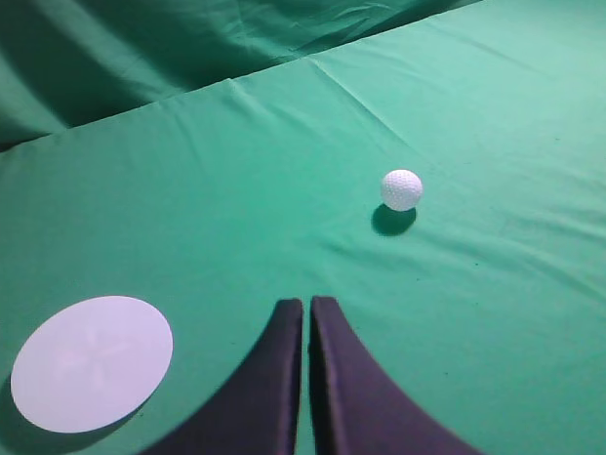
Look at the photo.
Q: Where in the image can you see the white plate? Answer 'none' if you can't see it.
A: column 91, row 361
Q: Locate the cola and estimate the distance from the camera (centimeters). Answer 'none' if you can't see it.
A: none
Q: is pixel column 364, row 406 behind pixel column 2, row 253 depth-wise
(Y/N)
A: N
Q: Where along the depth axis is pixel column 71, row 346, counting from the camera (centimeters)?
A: 39.3 cm
